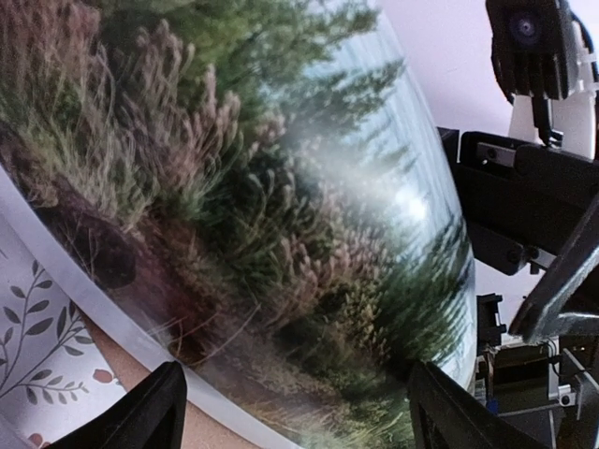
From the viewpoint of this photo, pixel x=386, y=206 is 75 mm away.
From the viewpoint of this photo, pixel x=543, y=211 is 119 mm away.
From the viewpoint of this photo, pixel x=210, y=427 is 134 mm away.
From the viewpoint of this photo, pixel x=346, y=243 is 74 mm away.
